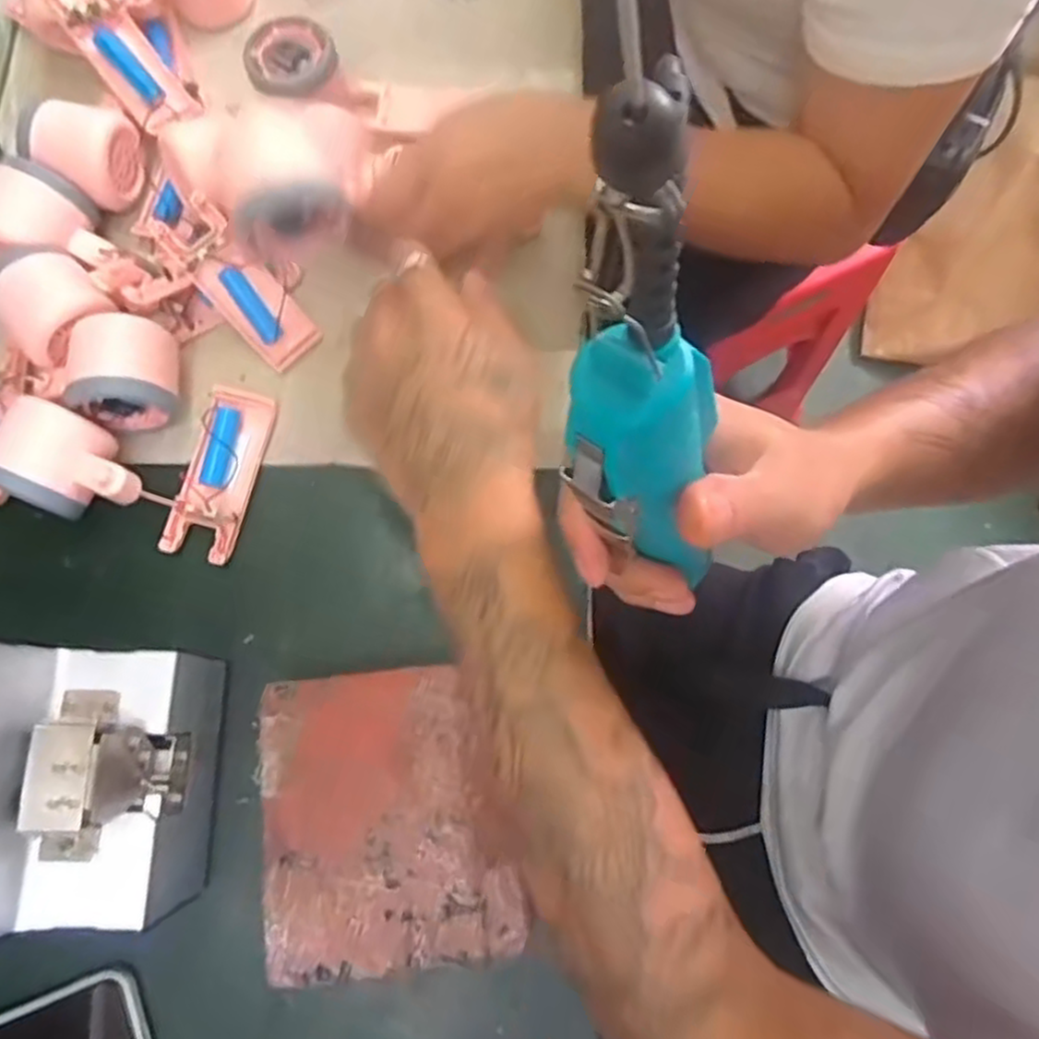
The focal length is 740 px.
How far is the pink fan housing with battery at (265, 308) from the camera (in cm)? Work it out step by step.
Edge pixels: (208, 258), (301, 357)
Actual span ≈ 8.5 cm
Apparent span = √((301 - 208)² + (357 - 258)²) = 136 px
Distance = focal length · actual span / apparent span = 740 · 8.5 / 136 = 46.2 cm
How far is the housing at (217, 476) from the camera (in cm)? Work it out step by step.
Edge pixels: (264, 396), (209, 563)
Actual span ≈ 10.7 cm
Apparent span = √((264 - 209)² + (563 - 396)²) = 176 px
Distance = focal length · actual span / apparent span = 740 · 10.7 / 176 = 45.0 cm
